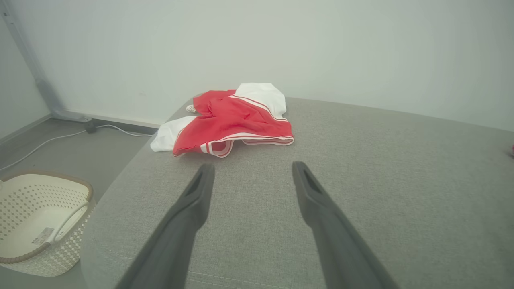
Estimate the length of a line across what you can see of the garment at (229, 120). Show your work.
True size: about 26.6 cm
Edges: (155, 135), (286, 110)
Apparent size = sqrt((286 - 155)^2 + (135 - 110)^2) = 133 px
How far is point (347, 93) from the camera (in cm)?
71.7
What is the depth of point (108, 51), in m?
0.76
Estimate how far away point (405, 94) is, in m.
0.68
